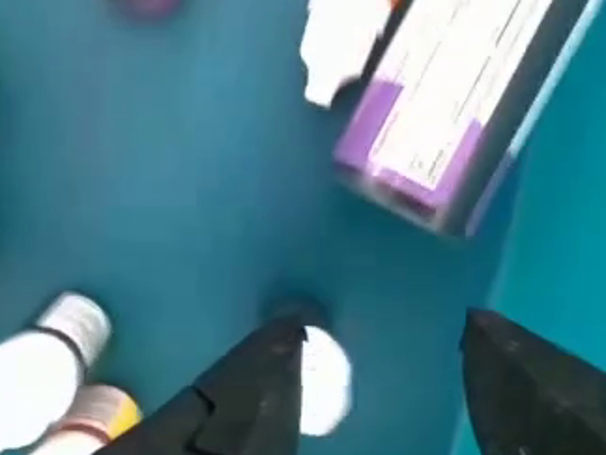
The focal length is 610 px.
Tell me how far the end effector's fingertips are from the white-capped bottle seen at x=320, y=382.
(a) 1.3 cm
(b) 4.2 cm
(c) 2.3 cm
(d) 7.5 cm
(c) 2.3 cm
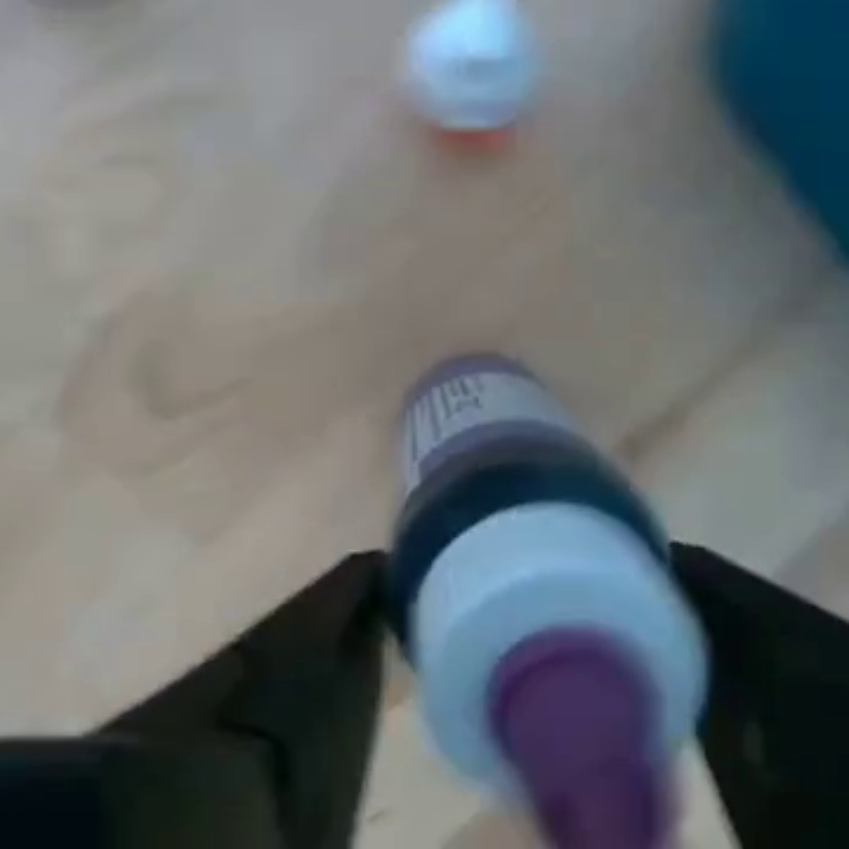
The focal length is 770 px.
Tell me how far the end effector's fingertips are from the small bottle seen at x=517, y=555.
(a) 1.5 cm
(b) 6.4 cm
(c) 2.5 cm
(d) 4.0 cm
(d) 4.0 cm
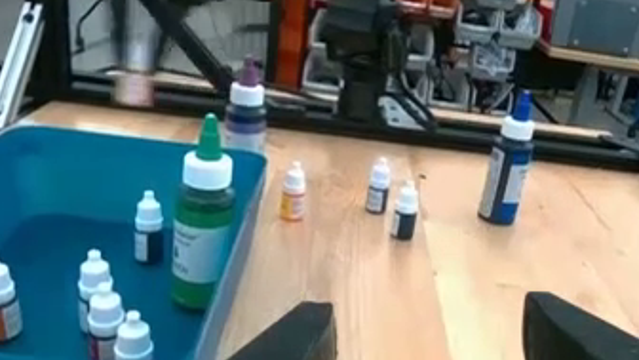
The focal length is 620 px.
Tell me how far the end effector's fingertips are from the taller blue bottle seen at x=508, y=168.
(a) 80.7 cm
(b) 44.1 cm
(b) 44.1 cm
